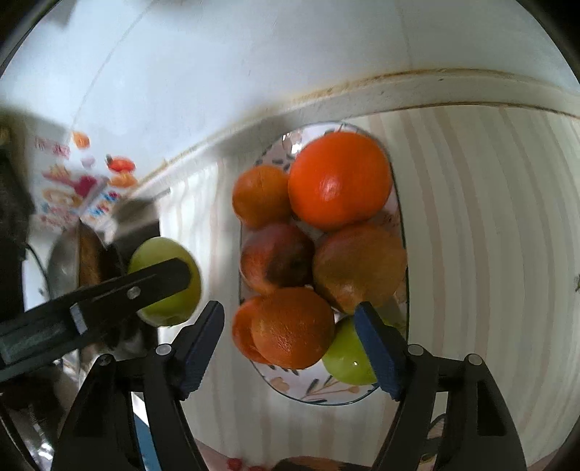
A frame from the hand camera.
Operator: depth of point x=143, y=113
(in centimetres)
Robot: 19.9 cm
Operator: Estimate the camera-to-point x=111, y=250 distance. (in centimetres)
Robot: 34.7 cm
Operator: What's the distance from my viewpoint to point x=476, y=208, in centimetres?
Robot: 15.0 cm
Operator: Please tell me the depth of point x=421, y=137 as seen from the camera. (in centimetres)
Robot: 18.4 cm
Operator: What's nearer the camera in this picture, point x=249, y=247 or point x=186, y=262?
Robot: point x=186, y=262
